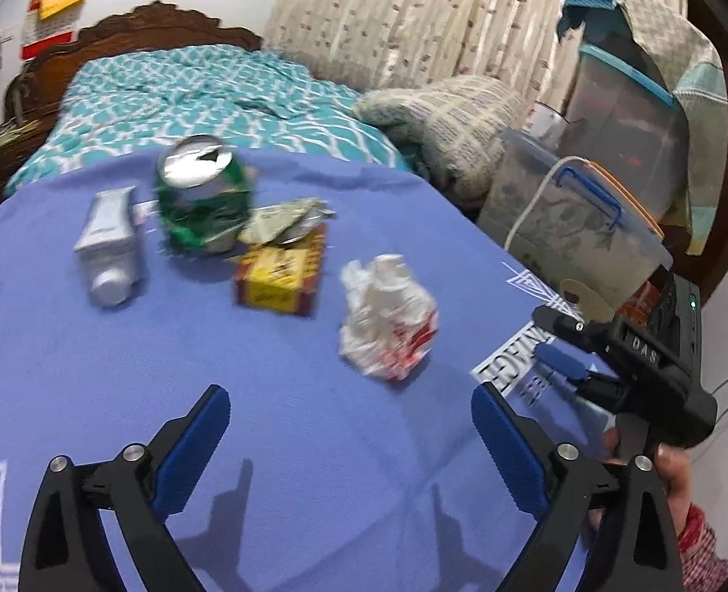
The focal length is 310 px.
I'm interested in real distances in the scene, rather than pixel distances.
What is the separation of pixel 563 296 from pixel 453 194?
1.226ft

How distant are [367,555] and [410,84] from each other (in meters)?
1.665

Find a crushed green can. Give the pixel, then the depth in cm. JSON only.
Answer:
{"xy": [203, 194], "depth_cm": 19.2}

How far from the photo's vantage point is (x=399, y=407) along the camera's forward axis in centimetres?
19.3

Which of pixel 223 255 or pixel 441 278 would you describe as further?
pixel 441 278

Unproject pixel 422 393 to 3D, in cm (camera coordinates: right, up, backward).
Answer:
(4.1, -6.9, -20.8)

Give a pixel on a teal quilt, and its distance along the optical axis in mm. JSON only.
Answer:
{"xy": [185, 98], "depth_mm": 851}

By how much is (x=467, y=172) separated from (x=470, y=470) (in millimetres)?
628

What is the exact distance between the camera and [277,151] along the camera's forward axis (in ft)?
1.452

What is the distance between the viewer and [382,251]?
342 mm

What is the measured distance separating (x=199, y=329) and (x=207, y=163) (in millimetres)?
121

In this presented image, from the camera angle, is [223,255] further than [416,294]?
Yes

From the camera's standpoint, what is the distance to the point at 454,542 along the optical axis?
0.130 metres

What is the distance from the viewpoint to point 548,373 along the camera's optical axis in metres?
0.266

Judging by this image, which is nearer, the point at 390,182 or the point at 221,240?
the point at 221,240

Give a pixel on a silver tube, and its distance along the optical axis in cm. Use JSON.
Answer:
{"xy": [109, 244], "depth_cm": 16.0}

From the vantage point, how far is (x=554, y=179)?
494mm

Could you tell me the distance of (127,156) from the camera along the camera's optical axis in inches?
11.80

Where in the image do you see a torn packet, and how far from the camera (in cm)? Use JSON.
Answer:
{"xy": [291, 216], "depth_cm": 25.0}

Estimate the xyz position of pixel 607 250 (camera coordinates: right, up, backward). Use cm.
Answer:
(50.3, 9.7, -48.6)

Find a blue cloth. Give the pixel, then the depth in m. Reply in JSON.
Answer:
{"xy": [260, 395], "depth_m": 0.171}

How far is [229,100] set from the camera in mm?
870
